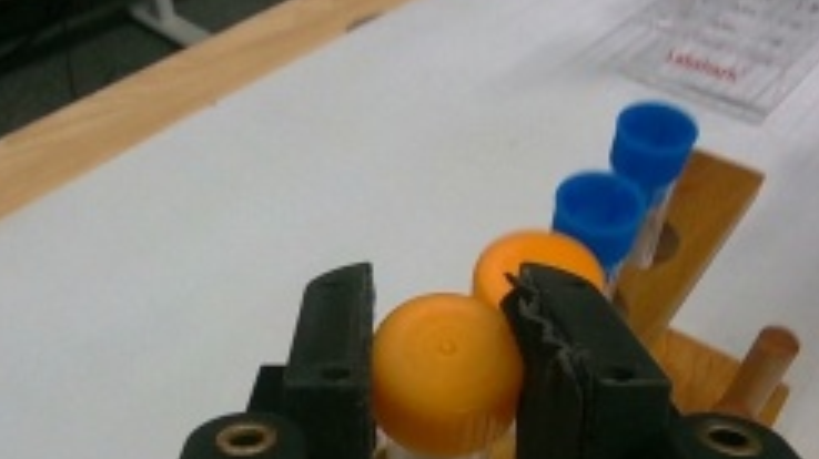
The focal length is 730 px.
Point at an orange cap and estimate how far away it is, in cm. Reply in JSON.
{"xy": [447, 364], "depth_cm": 9.0}
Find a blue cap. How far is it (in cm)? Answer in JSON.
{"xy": [657, 131], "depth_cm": 15.2}
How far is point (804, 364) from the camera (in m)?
0.257
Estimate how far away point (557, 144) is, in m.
0.353
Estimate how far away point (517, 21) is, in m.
0.443
